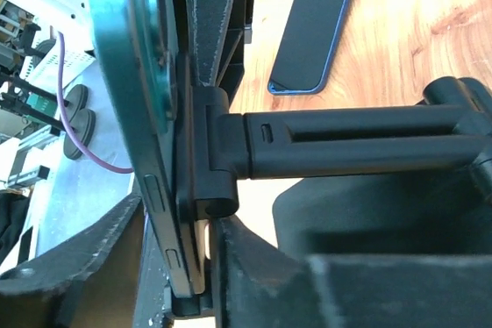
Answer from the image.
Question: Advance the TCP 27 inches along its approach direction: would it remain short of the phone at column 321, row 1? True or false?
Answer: false

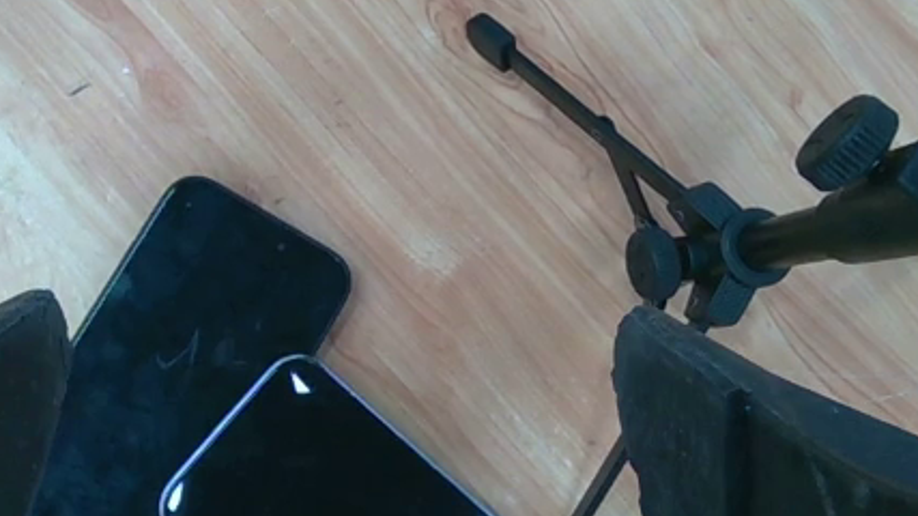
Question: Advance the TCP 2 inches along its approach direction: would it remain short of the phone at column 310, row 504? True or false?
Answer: false

